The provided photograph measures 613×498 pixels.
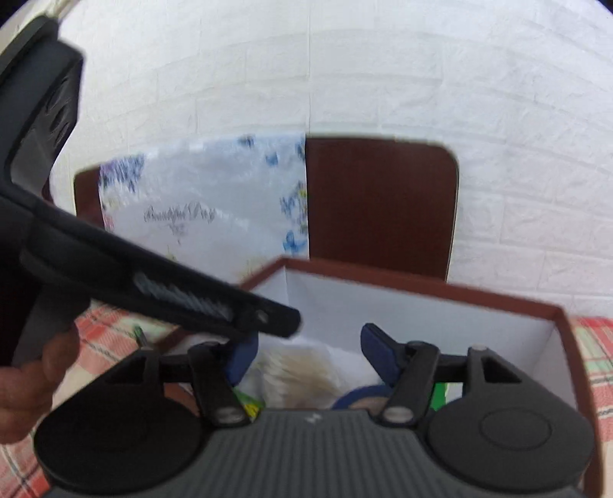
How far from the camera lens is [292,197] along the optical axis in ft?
1.333

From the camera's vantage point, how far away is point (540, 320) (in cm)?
19.4

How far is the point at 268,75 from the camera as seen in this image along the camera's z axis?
371 mm

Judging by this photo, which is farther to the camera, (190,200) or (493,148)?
(190,200)

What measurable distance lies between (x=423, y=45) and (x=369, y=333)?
0.418 m

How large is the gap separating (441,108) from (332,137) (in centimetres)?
16.7

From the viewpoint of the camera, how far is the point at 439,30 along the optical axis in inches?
11.48

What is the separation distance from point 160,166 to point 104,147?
0.220m

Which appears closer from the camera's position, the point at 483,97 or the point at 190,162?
the point at 483,97

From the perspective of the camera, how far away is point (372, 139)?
36.1cm

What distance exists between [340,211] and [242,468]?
378 mm

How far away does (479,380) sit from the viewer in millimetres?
64

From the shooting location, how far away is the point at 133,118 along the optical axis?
439 millimetres

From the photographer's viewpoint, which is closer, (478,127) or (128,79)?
(478,127)

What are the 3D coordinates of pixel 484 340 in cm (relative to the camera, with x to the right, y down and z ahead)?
(16.5, 7.9, 23.2)

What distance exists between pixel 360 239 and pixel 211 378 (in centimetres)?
35.5

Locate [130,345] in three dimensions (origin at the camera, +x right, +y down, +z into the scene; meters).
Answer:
(-0.237, 0.110, 0.297)

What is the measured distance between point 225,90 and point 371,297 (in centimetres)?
39.1

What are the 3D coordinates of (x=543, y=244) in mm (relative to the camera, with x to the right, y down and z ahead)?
(383, -25, 362)

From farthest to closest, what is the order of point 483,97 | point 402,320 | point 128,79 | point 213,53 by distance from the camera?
point 128,79
point 213,53
point 483,97
point 402,320

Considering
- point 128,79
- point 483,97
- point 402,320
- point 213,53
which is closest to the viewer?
point 402,320

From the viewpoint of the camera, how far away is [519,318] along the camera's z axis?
21.0cm

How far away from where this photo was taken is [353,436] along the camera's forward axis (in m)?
0.049
